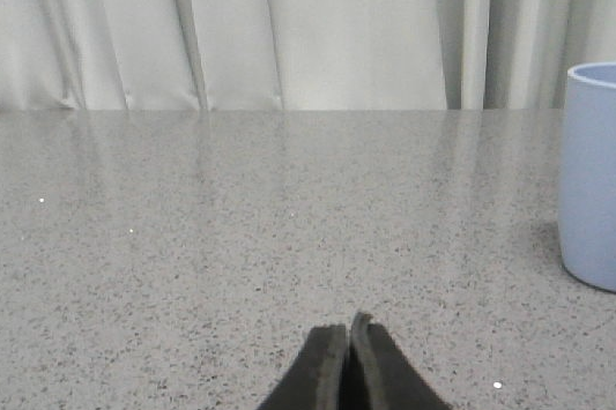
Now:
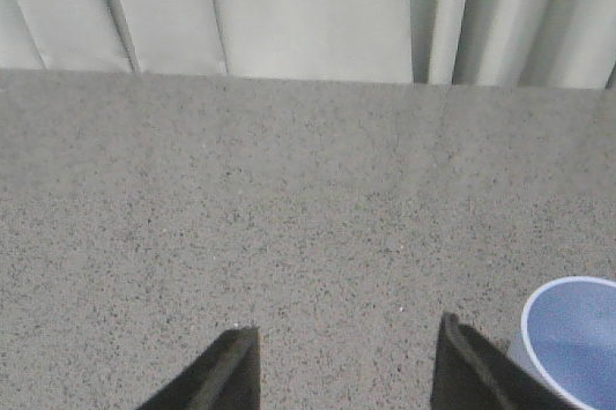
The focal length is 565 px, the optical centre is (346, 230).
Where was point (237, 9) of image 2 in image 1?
[292, 48]
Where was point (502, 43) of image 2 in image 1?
[526, 68]
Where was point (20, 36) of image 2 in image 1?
[110, 79]
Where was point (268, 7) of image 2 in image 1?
[319, 44]
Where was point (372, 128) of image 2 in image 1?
[414, 125]
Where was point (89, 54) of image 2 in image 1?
[166, 93]
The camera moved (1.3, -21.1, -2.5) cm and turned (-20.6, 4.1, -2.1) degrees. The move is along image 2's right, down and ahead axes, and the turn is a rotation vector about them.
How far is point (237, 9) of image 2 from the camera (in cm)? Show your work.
In image 1: (292, 48)
Lens distortion: small
With the camera's turn undone = (292, 48) rotated by (20.6, -4.1, 2.1) degrees = (247, -226)
Disparity in y = -226 − 9 = -235 px
Pixels from centre = -226 − 230 = -456 px
Depth = (focal length × move down − pixels from centre × move ahead) ÷ disparity = (565 × (-21.1) − (-456) × (-2.5)) ÷ (-235) = (-11921.5 − 1140) ÷ (-235) = -13061.5 ÷ (-235) = 55.6 cm
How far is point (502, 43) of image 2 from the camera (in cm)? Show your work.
In image 1: (526, 68)
Lens distortion: small
With the camera's turn undone = (526, 68) rotated by (20.6, -4.1, 2.1) degrees = (523, -174)
Disparity in y = -174 − 43 = -217 px
Pixels from centre = -174 − 230 = -404 px
Depth = (focal length × move down − pixels from centre × move ahead) ÷ disparity = (565 × (-21.1) − (-404) × (-2.5)) ÷ (-217) = (-11921.5 − 1010) ÷ (-217) = -12931.5 ÷ (-217) = 59.6 cm
